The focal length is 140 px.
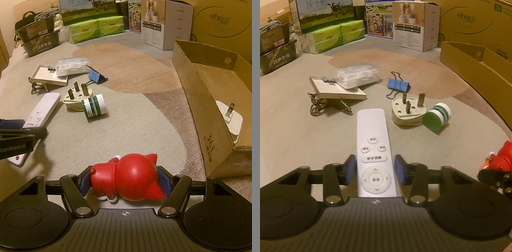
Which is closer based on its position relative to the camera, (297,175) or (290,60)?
(297,175)

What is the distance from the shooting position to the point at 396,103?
0.216 m

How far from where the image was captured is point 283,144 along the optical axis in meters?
0.182

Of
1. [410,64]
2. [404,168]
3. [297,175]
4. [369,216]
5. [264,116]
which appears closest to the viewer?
[369,216]

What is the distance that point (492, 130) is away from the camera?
202 mm

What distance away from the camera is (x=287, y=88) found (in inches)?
11.72

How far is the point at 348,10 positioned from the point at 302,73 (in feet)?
1.367

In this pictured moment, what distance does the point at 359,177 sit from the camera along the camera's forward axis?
0.427ft

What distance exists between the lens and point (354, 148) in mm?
182

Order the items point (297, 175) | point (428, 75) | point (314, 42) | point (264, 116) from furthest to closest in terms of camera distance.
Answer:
point (314, 42), point (428, 75), point (264, 116), point (297, 175)

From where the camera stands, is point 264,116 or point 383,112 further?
point 264,116

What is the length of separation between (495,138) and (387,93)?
8.42 inches

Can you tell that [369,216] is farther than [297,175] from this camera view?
No

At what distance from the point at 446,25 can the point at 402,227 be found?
2.007 feet

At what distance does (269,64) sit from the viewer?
0.382 meters

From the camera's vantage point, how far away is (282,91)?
0.950 ft

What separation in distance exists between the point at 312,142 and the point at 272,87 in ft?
0.944

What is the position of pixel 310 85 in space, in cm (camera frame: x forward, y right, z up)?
(29.8, -17.8, 9.6)

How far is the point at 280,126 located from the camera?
20.8 centimetres

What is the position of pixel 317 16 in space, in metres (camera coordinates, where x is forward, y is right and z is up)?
(0.411, -0.271, 0.450)

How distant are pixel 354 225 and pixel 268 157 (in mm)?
204

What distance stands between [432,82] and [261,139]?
0.363m

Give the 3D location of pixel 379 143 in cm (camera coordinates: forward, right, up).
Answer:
(15.8, -0.7, -1.9)
